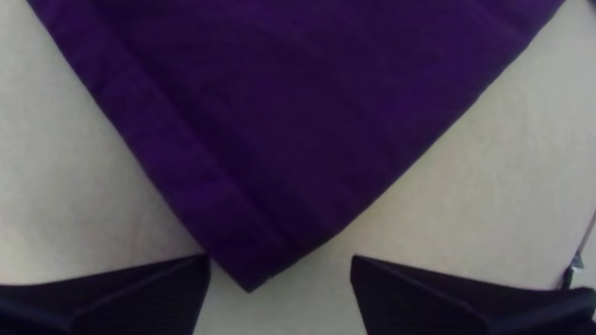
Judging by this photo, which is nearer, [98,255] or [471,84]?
[98,255]

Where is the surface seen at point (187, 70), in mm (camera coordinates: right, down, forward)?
(-38, -34, 104)

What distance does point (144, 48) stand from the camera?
9.9cm

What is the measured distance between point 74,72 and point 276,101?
7.7 centimetres

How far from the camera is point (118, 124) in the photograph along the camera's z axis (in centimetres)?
10.0

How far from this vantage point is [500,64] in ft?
0.505

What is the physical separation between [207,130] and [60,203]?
0.063 metres

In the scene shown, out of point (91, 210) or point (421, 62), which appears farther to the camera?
point (421, 62)

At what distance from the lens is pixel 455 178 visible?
0.153 meters

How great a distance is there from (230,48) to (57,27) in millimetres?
68

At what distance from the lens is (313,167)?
0.397ft

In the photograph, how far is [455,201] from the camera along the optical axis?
0.506ft

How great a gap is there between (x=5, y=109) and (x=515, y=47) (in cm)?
26.0

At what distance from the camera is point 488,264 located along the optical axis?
171mm

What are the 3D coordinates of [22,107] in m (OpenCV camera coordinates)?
(-0.102, -0.024, 0.087)

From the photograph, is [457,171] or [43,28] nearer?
[43,28]

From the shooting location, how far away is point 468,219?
159 millimetres

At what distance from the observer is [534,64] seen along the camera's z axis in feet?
0.574

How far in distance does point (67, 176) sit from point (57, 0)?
0.223ft

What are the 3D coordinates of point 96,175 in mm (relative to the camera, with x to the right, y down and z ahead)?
(-71, 2, 100)

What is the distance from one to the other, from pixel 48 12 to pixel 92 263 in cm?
9.9
